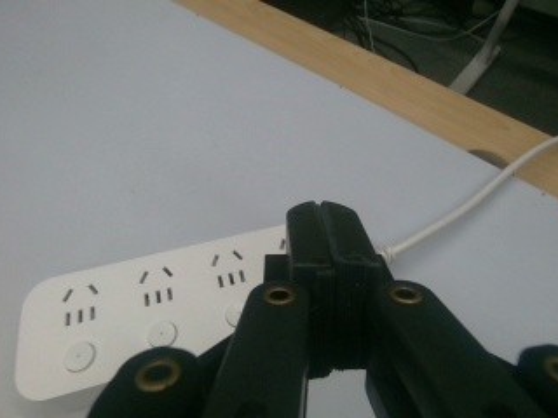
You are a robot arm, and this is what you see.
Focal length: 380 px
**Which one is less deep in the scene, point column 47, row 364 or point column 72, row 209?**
point column 47, row 364

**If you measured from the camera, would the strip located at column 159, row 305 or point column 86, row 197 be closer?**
the strip located at column 159, row 305

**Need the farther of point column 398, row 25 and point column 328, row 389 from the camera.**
point column 398, row 25

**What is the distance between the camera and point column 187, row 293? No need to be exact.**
218 millimetres

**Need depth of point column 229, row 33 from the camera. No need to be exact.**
428 millimetres

